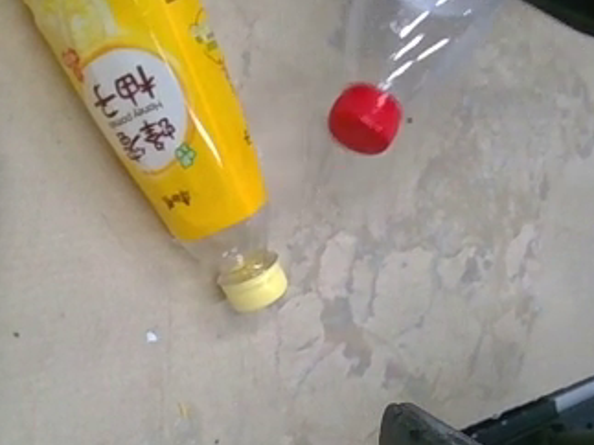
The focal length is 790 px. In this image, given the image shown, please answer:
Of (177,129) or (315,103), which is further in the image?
(315,103)

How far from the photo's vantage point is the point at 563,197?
62.8 centimetres

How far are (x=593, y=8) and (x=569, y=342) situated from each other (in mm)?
270

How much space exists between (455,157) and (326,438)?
0.217m

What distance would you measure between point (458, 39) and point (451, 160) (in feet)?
0.570

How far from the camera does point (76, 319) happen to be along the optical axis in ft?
1.124

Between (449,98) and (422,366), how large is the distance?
18.3 cm

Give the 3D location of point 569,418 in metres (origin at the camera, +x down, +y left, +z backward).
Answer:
(0.137, -0.187, -0.568)

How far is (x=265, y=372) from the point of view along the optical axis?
0.408m

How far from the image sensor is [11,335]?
32.1 cm

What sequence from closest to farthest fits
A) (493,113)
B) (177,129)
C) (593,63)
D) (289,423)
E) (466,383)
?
(177,129) → (289,423) → (466,383) → (493,113) → (593,63)

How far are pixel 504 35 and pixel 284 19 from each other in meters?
0.217

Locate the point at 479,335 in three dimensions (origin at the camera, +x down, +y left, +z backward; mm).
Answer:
(75, -117, -531)

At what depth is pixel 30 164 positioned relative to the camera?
0.342 metres

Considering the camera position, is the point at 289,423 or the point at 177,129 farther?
the point at 289,423

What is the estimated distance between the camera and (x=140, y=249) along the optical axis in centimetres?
37.2

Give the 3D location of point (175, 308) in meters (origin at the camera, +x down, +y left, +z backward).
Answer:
(0.042, 0.059, -0.379)

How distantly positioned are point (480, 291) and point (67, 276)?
0.977 feet

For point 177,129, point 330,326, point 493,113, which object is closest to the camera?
point 177,129

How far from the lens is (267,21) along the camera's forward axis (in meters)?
0.454

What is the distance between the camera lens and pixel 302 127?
1.500 feet

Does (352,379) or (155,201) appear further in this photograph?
(352,379)

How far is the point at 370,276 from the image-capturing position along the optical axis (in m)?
0.473
